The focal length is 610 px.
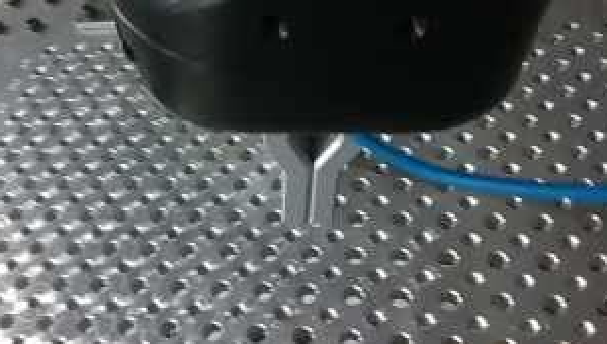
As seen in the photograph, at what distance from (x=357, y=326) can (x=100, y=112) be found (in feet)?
0.664

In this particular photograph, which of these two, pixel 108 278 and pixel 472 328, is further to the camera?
pixel 108 278

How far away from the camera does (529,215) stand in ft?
0.934

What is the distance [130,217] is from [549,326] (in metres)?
0.199

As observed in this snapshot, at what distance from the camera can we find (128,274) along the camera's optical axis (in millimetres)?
290

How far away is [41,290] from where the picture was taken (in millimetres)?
290

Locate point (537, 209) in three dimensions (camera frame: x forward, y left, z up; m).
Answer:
(0.286, -0.105, -0.017)

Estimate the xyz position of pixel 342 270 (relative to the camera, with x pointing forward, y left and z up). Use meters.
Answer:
(0.279, -0.018, -0.044)

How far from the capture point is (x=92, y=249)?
0.301 metres

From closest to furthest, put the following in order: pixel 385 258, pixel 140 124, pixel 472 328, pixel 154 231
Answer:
pixel 472 328
pixel 385 258
pixel 154 231
pixel 140 124

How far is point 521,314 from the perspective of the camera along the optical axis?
0.844 feet

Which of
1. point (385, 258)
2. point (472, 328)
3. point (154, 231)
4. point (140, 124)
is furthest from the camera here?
point (140, 124)

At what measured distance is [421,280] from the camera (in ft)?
0.898

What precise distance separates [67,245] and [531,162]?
231mm

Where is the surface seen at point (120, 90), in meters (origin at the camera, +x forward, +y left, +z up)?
(0.373, 0.113, 0.051)

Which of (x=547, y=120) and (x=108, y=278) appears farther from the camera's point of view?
(x=547, y=120)

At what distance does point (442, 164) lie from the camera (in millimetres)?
306

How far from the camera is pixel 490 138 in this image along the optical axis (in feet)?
1.026

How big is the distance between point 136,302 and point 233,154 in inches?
3.68

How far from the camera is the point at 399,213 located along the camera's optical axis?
29.4 centimetres

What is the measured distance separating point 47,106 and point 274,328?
0.687ft

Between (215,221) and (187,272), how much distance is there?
3.0cm

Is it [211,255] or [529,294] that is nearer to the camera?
[529,294]
